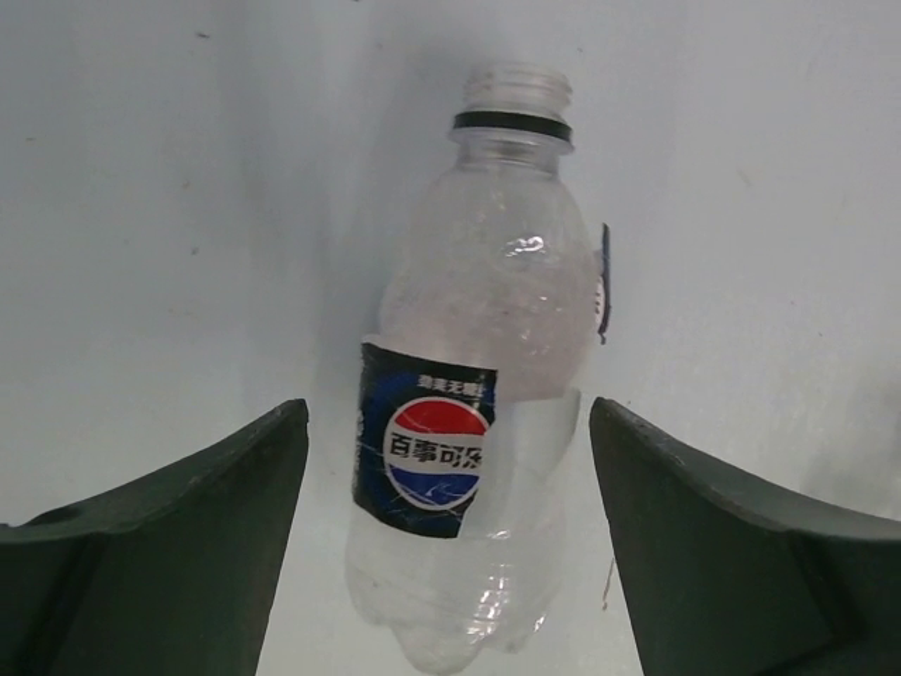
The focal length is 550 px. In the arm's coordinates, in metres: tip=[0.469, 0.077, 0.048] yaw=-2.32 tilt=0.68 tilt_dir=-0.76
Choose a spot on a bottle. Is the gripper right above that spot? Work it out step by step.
Bottle: at (473, 358)
Spot straight below the gripper: (448, 407)
Error right in the image ≈ 0.006 m
Error up in the image ≈ 0.020 m
Image right, in the arm's axes = (cos(yaw), sin(yaw)) = (cos(-2.32), sin(-2.32)) = (-0.681, -0.732)
Image up, in the arm's axes = (-sin(yaw), cos(yaw)) = (0.732, -0.681)
Move = error right × image right + error up × image up = 0.006 × (-0.681, -0.732) + 0.020 × (0.732, -0.681) = (0.011, -0.018) m
New position = tip + move = (0.469, 0.077) + (0.011, -0.018) = (0.480, 0.059) m
Length of the move = √(0.011² + (-0.018)²) = 0.021 m
Lined up (within 0.02 m)? 0.021 ≥ 0.02, so no
